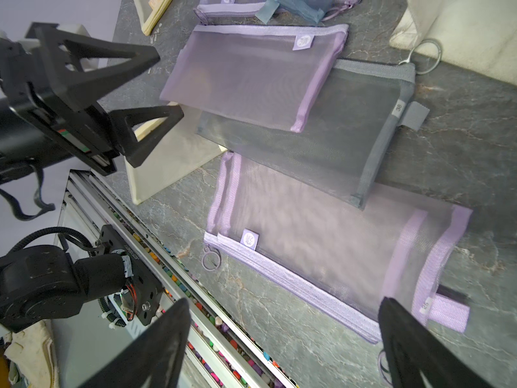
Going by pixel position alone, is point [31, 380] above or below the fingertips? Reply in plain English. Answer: In the frame, point [31, 380] is below the fingertips.
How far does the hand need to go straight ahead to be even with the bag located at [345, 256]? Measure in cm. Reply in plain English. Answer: The bag located at [345, 256]: 9.6 cm.
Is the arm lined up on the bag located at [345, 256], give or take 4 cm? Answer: Nope.
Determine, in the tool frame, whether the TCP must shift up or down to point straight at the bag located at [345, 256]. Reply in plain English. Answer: The gripper should go down.
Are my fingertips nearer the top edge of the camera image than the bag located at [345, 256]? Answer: Nope.
